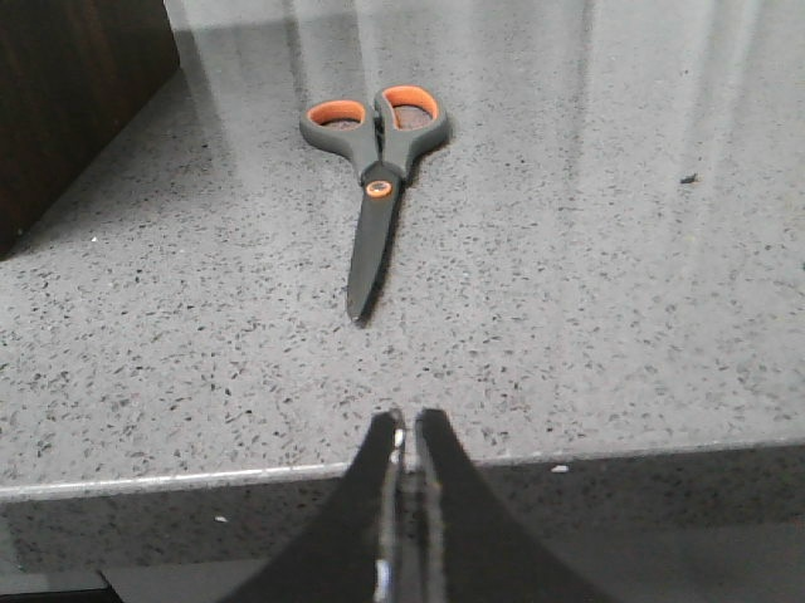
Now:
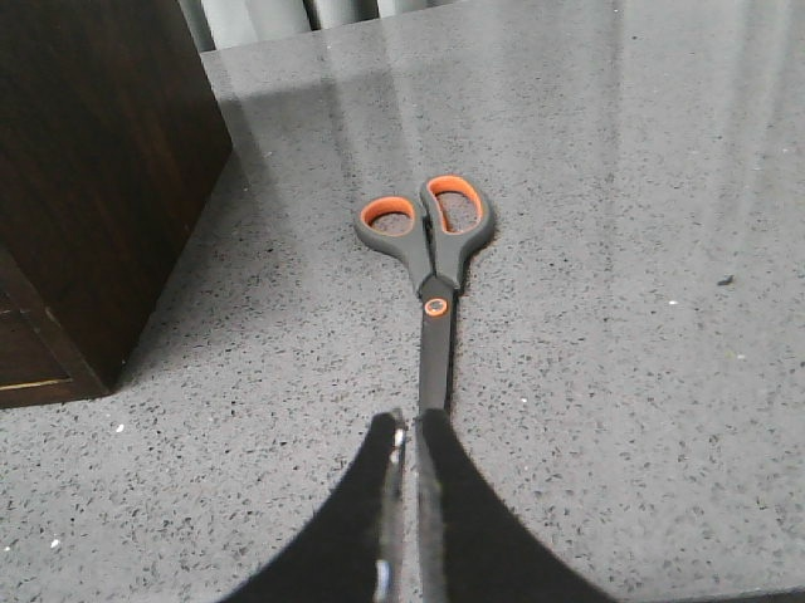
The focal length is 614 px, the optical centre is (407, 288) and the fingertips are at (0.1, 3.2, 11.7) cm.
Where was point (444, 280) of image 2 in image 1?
[391, 168]
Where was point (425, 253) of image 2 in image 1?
[373, 145]
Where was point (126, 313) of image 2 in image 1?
[35, 191]
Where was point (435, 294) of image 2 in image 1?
[379, 178]
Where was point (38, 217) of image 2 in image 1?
out of view
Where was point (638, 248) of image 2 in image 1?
[598, 152]
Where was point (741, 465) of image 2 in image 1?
[700, 331]
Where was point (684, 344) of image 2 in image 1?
[643, 230]
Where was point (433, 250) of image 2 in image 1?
[381, 142]
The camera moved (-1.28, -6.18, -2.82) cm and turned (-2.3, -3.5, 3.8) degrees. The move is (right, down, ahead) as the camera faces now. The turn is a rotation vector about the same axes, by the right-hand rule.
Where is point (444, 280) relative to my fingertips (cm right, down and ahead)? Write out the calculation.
Same point in image 1: (391, 168)
Lens distortion: small
With the camera's turn undone = (391, 168) rotated by (2.3, 3.5, -3.8) degrees = (420, 142)
Shift in y = 142 − 280 = -138 px
Pixels from centre = 142 − 288 = -146 px
Depth = (focal length × move down − pixels from centre × move ahead) ÷ shift = (614 × (-6.18) − (-146) × (-2.82)) ÷ (-138) = (-3794.52 − 411.72) ÷ (-138) = -4206.24 ÷ (-138) = 30.5 cm
Right of the camera = (x − centre x) × depth ÷ focal length = (444 − 407) × 30.5 ÷ 614 = 1.8 cm
Down from the camera = (y − centre y) × depth ÷ focal length = (280 − 288) × 30.5 ÷ 614 = -0.4 cm
Offset = (right, down, depth) − fingertips = (1.8, -0.4, 30.5) − (0.1, 3.2, 11.7) = (1.7, -3.6, 18.8) cm
Between the fingers? no
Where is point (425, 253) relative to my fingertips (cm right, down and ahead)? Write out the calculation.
Same point in image 1: (373, 145)
Lens distortion: small
With the camera's turn undone = (373, 145) rotated by (2.3, 3.5, -3.8) degrees = (400, 120)
Shift in y = 120 − 253 = -133 px
Pixels from centre = 120 − 288 = -168 px
Depth = (focal length × move down − pixels from centre × move ahead) ÷ shift = (614 × (-6.18) − (-168) × (-2.82)) ÷ (-133) = (-3794.52 − 473.76) ÷ (-133) = -4268.28 ÷ (-133) = 32.1 cm
Right of the camera = (x − centre x) × depth ÷ focal length = (425 − 407) × 32.1 ÷ 614 = 0.9 cm
Down from the camera = (y − centre y) × depth ÷ focal length = (253 − 288) × 32.1 ÷ 614 = -1.8 cm
Offset = (right, down, depth) − fingertips = (0.9, -1.8, 32.1) − (0.1, 3.2, 11.7) = (0.8, -5.0, 20.4) cm
Between the fingers? no
